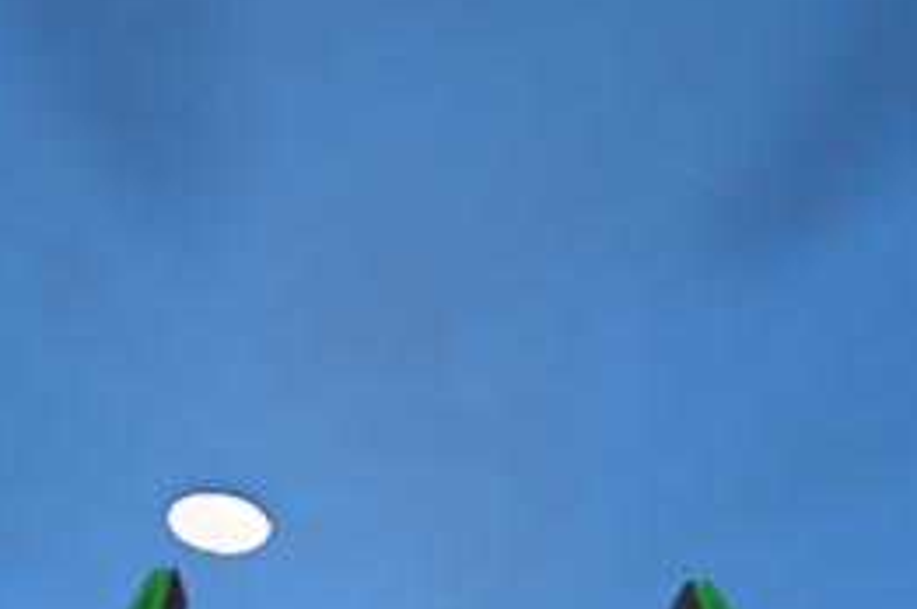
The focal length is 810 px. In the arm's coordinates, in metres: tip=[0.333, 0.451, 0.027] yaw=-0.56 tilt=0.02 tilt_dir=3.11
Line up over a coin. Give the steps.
Coin: pixel (218, 519)
Where the gripper would land: (428, 394)
Gap right in the picture ~ -0.048 m
Gap up in the picture ~ -0.044 m
Picture right, in the arm's axes = (cos(yaw), sin(yaw)) = (cos(-0.56), sin(-0.56)) = (0.847, -0.531)
Picture up, in the arm's axes = (-sin(yaw), cos(yaw)) = (0.531, 0.847)
Move = gap right * picture right + gap up * picture up = -0.048 * (0.847, -0.531) + (-0.044) * (0.531, 0.847) = (-0.064, -0.012) m
Goal = tip + move = (0.333, 0.451) + (-0.064, -0.012) = (0.269, 0.439) m
Length of the move = sqrt((-0.064)**2 + (-0.012)**2) = 0.065 m
Lined up before the move (within 0.02 m)? 0.065 >= 0.02, so no
